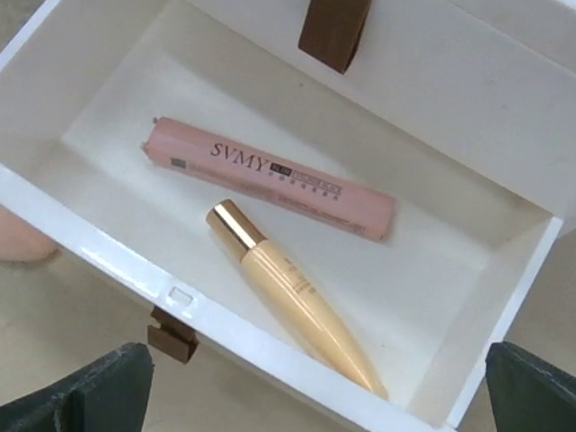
To check whether a tray fits between them, you run a ruler from the tan tube at pixel 295,299 toward the pink SVMY tube at pixel 183,148. Which way in the picture does it point, right or left? Answer in JSON.
Answer: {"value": "left"}
Is the tan tube at pixel 295,299's pixel column index in the image higher than the pink SVMY tube at pixel 183,148's? Answer in JSON.
Answer: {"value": "yes"}
